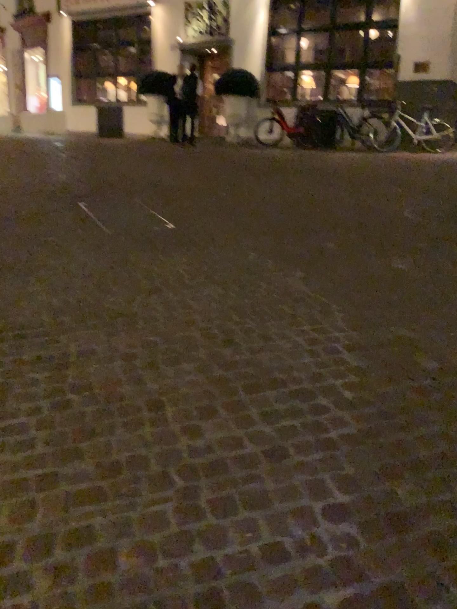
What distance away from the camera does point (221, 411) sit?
208cm

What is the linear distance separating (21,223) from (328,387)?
11.0ft

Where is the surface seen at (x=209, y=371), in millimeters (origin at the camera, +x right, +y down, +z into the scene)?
(-85, 345, 2371)

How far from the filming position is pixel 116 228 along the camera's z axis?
4.47 metres

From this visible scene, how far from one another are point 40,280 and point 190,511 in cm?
221

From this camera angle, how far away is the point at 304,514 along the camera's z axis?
1602 millimetres

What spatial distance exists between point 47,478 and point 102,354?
0.84 meters

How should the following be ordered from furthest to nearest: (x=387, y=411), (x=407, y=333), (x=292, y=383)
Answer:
(x=407, y=333), (x=292, y=383), (x=387, y=411)

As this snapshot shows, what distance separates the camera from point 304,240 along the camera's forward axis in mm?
4398

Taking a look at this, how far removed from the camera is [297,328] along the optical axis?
2.80 meters

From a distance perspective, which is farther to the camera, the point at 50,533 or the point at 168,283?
the point at 168,283

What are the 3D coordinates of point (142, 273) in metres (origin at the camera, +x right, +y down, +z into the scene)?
(-0.59, -0.17, 3.50)

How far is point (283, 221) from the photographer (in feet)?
16.4

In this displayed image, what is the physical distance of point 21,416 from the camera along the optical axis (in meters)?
2.00

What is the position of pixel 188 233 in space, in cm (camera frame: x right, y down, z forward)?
(-35, -57, 444)

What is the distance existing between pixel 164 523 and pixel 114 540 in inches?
6.0

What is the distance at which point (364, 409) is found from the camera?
2129 mm

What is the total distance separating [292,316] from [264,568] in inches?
66.1

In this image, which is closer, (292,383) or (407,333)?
(292,383)

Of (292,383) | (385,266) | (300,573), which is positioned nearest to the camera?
(300,573)

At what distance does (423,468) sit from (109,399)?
1.26 m

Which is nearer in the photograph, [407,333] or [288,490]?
[288,490]

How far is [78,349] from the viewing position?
2502 millimetres
